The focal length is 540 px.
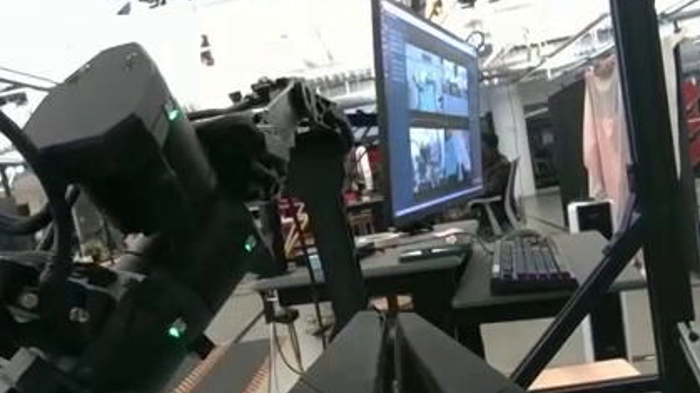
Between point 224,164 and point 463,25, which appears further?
point 463,25

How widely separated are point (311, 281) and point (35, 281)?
91.8cm

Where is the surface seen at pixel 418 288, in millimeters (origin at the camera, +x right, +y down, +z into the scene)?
(136, 184, 1072)

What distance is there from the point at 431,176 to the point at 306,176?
0.651 meters

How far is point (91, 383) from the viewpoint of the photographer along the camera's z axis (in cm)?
22.0

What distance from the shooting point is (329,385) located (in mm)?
71

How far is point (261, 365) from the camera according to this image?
3510 millimetres

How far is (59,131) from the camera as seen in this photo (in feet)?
0.723

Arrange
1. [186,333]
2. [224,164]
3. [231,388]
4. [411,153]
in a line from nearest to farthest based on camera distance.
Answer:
[186,333], [224,164], [411,153], [231,388]

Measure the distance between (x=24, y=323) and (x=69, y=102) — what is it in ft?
0.312

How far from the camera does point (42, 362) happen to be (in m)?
0.214

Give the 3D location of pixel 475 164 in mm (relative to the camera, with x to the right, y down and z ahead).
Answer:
(339, -84, 1493)

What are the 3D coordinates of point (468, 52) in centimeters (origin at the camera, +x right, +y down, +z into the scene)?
(30.7, -37.1, 144.5)

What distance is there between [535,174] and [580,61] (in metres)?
1.038

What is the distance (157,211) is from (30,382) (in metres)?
0.088

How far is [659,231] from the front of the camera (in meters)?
0.609

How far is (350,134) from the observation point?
1.856 feet

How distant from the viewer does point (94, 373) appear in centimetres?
22.1

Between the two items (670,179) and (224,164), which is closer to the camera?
(224,164)

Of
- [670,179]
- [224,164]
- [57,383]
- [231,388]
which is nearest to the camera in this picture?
[57,383]

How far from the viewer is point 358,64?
4708mm

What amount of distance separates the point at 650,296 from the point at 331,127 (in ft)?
1.388

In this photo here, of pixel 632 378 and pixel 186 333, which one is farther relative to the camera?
pixel 632 378
